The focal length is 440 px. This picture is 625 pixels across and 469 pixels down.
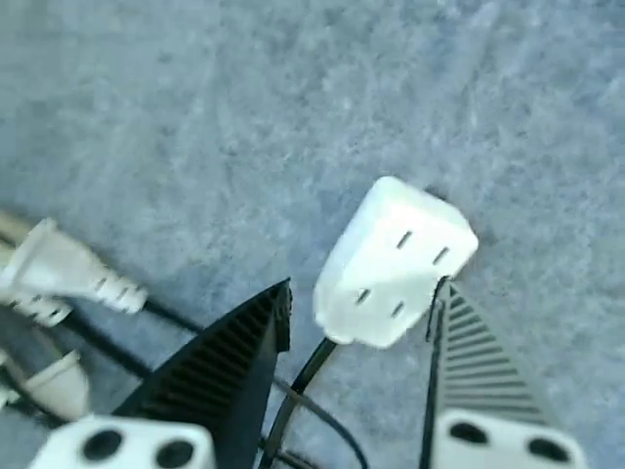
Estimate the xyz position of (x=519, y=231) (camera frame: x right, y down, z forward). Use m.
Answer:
(0.065, -0.002, 0.140)

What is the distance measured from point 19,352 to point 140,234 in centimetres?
6.9

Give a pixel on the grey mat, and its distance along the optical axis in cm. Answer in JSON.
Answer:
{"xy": [195, 118], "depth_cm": 12.8}

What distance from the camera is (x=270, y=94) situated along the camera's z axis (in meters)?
0.124

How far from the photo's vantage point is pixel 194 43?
119mm

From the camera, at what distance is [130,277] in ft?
0.496

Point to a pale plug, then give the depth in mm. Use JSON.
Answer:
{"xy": [67, 271], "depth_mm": 145}

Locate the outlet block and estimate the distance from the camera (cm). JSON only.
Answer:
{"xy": [395, 262], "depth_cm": 12.9}

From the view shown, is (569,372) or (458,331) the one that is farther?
(569,372)

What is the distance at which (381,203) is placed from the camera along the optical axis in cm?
12.4

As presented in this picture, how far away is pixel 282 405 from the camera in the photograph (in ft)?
0.575

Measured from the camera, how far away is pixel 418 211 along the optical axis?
122 millimetres

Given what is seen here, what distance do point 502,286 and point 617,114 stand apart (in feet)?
0.199

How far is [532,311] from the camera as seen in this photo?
15.3 cm

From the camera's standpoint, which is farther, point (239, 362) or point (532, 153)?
point (532, 153)

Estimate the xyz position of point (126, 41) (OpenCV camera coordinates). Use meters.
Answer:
(-0.050, -0.053, 0.119)

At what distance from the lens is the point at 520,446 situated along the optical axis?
0.240 feet

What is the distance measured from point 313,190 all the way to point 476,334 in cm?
6.2

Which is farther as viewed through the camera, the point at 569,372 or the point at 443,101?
the point at 569,372

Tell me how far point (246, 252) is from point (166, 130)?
1.77 inches
